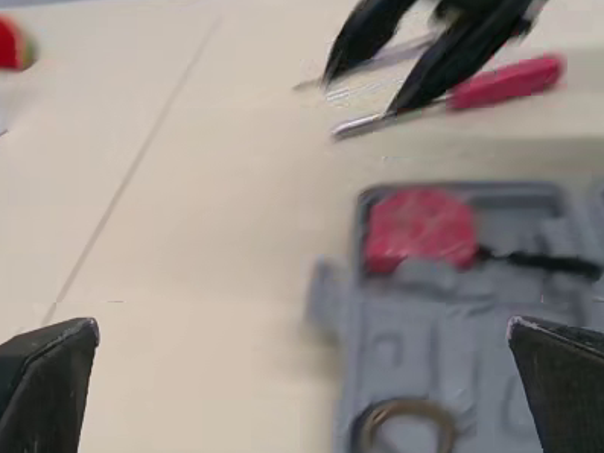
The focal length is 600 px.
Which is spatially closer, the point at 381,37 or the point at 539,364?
the point at 539,364

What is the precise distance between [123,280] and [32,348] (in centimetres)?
29.9

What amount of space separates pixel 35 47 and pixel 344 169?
43.2 cm

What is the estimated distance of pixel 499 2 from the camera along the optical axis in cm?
27.5

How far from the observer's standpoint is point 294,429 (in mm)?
266

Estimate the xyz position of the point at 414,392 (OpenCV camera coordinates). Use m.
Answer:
(0.051, 0.076, 0.268)

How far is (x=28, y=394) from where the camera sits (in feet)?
0.22

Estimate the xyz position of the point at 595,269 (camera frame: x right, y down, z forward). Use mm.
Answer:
(141, 21, 294)

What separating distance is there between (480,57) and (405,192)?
90 mm

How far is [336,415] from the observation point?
254mm

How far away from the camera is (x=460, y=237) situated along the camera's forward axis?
32.4 centimetres

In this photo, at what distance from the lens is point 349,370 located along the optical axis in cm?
27.3

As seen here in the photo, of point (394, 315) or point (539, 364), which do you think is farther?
point (394, 315)

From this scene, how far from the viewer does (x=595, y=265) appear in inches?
11.60

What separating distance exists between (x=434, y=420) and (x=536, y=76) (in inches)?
11.66

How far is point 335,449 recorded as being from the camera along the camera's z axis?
244mm

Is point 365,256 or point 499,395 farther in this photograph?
point 365,256

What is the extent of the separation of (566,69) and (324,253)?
10.20 inches

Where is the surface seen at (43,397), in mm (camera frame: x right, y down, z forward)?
(-33, 22, 71)

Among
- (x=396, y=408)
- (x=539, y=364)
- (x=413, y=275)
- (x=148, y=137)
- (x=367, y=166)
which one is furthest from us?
(x=148, y=137)

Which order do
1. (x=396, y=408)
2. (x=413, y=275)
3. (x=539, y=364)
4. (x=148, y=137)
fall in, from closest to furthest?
1. (x=539, y=364)
2. (x=396, y=408)
3. (x=413, y=275)
4. (x=148, y=137)

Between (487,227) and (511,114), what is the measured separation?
131 mm

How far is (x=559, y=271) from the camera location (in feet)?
1.00
